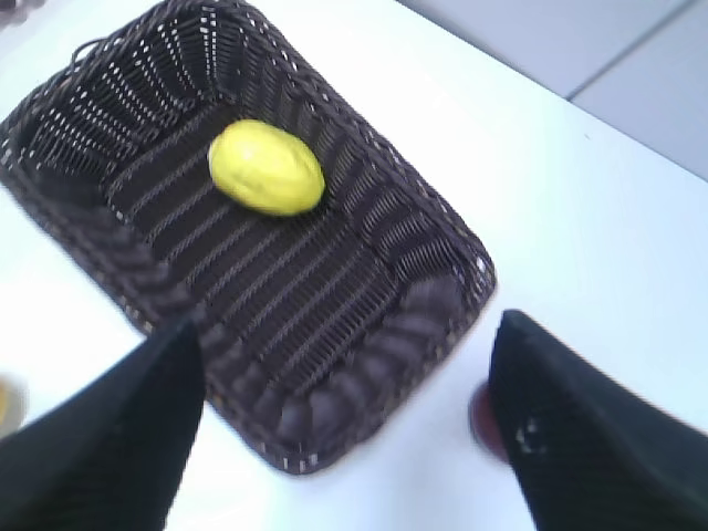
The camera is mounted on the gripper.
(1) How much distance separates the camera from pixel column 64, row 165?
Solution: around 0.41 m
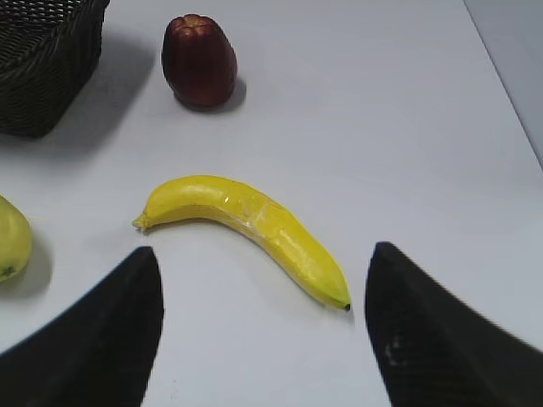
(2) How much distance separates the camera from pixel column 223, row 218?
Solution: around 0.36 m
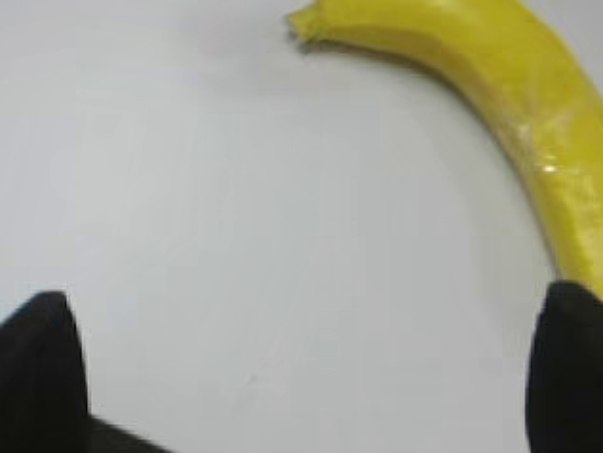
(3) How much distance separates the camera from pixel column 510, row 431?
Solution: around 0.30 m
